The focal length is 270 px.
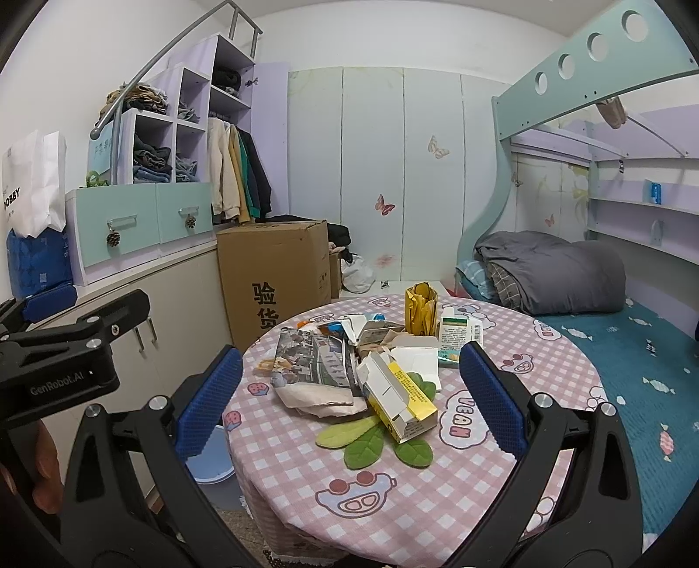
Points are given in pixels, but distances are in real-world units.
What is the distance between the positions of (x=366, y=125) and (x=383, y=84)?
32.2cm

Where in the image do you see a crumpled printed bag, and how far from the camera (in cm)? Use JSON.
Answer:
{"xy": [315, 369], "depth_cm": 30.7}

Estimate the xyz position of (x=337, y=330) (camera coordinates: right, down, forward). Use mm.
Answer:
(-20, 87, 381)

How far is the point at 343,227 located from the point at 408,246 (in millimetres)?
438

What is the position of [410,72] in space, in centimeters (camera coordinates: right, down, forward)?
(39.0, -130.4, 140.7)

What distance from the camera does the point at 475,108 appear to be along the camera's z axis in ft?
4.65

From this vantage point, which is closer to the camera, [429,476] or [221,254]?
[429,476]

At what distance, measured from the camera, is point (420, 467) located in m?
0.20

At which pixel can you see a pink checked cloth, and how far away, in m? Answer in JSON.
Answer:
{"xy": [385, 494], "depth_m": 0.168}

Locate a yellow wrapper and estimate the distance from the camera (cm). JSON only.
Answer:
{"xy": [420, 308], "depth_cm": 39.3}

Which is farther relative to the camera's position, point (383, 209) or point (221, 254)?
point (383, 209)

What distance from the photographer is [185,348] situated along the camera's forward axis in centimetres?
87.7

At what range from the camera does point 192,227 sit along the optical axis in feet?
3.36

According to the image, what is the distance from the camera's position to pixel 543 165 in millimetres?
1429

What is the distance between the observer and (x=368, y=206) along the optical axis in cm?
167.2

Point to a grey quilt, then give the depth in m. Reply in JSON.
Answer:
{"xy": [555, 271], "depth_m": 0.995}

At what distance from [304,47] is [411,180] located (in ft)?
4.13

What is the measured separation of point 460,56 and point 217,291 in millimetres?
2105

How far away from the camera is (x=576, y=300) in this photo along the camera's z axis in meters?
0.95

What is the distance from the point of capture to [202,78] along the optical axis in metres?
0.96

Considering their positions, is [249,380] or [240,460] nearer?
[240,460]
